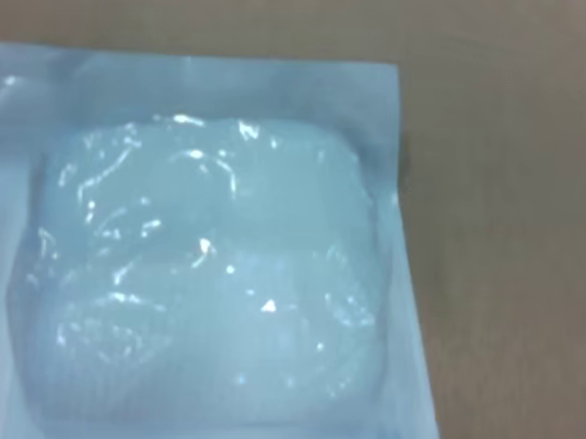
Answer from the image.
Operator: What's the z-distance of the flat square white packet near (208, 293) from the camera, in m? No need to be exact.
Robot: I'd estimate 0.12 m.
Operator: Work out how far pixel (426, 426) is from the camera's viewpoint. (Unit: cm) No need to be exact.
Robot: Approximately 15 cm.
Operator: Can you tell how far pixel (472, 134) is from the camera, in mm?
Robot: 182 mm from the camera.
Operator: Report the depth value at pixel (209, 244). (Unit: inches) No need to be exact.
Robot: Close to 5 in.
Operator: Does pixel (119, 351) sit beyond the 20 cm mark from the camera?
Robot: No
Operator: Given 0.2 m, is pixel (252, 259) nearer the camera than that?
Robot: Yes
